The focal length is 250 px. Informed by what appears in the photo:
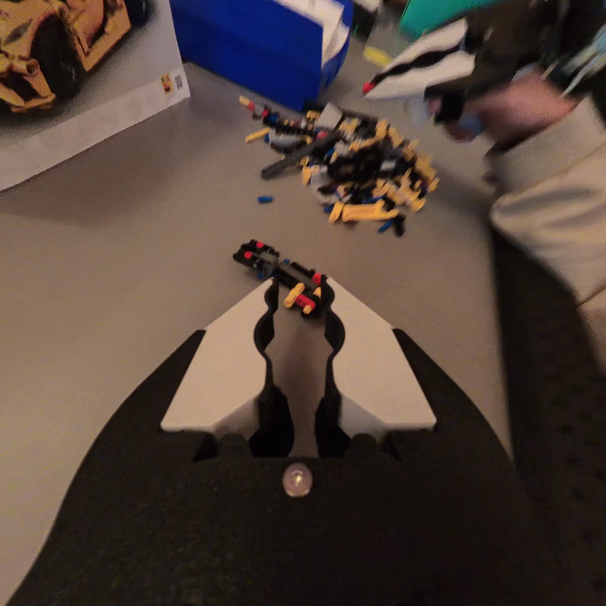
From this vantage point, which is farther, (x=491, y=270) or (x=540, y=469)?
(x=491, y=270)

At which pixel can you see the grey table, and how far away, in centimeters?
(131, 262), 19.1 centimeters

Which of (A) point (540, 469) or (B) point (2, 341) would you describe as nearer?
(B) point (2, 341)

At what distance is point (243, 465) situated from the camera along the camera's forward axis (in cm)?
5.2

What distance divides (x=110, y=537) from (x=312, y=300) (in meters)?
0.17

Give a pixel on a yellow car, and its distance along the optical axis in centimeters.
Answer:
(65,65), 19.9 centimeters

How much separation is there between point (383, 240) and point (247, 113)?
25.9 cm

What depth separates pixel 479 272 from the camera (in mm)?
310

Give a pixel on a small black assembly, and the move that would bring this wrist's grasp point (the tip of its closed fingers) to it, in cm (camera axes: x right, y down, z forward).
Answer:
[278,267], offset (-2.0, -1.5, 5.8)

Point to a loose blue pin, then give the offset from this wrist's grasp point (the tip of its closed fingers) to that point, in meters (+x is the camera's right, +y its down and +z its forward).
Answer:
[265, 199], offset (-0.039, -0.093, 0.110)

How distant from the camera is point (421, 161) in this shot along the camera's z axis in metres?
0.39

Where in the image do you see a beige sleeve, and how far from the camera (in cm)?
(541, 203), 29.0 cm

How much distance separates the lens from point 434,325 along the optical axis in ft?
0.80

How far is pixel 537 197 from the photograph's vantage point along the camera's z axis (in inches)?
11.31

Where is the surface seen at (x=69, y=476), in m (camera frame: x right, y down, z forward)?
(-0.115, 0.086, 0.125)

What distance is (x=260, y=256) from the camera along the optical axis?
19.5 centimetres

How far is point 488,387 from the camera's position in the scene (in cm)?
22.4

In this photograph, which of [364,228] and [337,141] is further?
[337,141]

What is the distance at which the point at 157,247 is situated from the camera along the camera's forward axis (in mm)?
203

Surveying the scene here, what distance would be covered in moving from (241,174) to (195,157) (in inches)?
1.96

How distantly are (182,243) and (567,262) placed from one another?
16.33 inches

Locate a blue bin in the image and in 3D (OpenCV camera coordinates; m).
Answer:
[262,42], at (-0.053, -0.338, 0.330)

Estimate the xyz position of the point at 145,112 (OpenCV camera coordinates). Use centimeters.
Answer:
(-17.4, -20.9, 28.0)
